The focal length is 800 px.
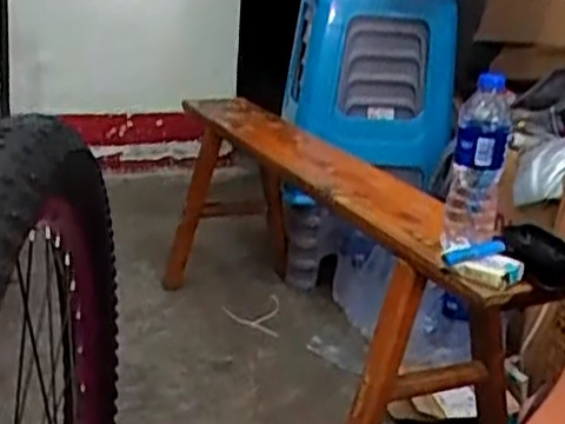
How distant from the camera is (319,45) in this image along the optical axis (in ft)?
6.303

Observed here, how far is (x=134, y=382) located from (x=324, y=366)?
372 millimetres

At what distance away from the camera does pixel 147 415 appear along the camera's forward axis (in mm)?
1369

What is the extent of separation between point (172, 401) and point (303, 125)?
678 millimetres

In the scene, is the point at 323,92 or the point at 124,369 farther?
the point at 323,92

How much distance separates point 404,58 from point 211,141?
50.7cm

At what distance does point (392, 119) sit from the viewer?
1911mm

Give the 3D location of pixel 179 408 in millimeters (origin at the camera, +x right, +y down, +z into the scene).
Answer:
(-184, 350, 1424)

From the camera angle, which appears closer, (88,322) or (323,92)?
(88,322)

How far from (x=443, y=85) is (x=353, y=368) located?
0.716m

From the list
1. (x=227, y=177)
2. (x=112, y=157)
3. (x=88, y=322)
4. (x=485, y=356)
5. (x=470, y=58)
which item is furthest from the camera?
(x=227, y=177)

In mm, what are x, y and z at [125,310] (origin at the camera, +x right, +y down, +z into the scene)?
(-341, 213, 1723)

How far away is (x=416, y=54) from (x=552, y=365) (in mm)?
884

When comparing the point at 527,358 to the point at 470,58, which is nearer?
the point at 527,358

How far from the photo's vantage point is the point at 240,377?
4.780 ft

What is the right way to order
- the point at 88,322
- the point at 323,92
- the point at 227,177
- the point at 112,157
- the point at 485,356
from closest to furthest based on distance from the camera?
the point at 88,322, the point at 485,356, the point at 323,92, the point at 112,157, the point at 227,177

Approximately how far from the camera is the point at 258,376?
1.471m

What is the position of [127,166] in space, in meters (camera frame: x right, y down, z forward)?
(-0.514, -0.150, 2.641)

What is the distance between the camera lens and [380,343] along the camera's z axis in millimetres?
1094

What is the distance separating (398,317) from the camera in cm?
108.9

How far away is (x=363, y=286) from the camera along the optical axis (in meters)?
1.616

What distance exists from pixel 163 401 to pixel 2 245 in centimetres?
116.0

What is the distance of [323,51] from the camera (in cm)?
191.3
